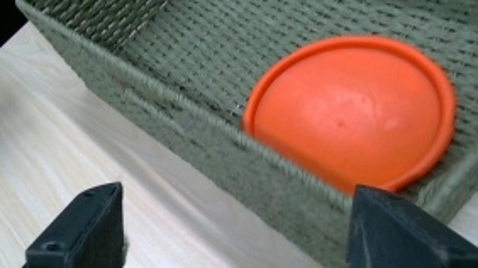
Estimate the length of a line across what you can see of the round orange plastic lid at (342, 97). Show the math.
Real span ≈ 14.3 cm
Edge pixels: (281, 59), (439, 158)
Apparent span = √((439 - 281)² + (158 - 59)²) = 186 px
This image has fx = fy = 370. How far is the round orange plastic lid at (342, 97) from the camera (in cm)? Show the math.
Depth = focal length · real span / apparent span = 370 · 14.3 / 186 = 28.4 cm
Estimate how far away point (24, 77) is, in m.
0.51
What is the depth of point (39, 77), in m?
0.49
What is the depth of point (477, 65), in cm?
27.6
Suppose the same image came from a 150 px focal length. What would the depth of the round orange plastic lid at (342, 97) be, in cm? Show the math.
Depth = focal length · real span / apparent span = 150 · 14.3 / 186 = 11.5 cm
